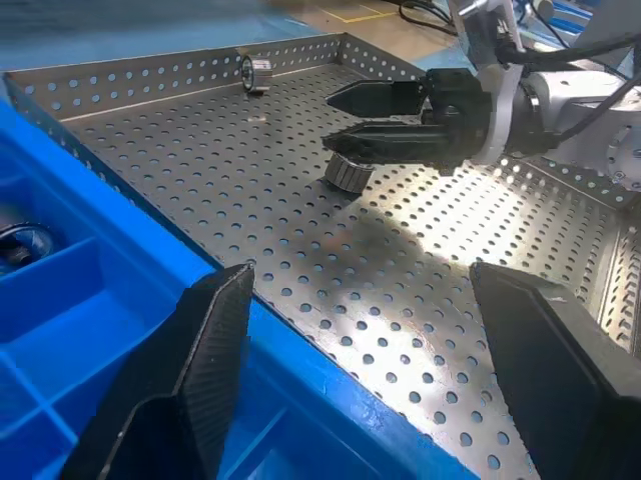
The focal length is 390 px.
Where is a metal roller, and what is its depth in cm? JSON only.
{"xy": [256, 69], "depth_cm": 38.3}
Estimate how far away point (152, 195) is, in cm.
25.9
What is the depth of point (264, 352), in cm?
12.8
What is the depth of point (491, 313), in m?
0.092
